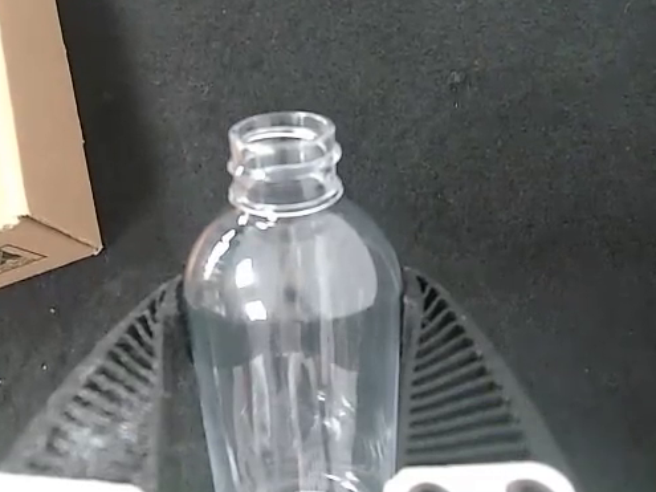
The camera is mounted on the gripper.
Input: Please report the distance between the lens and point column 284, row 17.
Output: ~0.252m
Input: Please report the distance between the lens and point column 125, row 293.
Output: ~0.233m
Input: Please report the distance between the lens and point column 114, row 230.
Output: ~0.241m
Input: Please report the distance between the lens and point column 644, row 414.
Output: ~0.198m
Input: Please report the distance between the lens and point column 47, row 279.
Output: ~0.240m
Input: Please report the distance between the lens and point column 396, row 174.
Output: ~0.228m
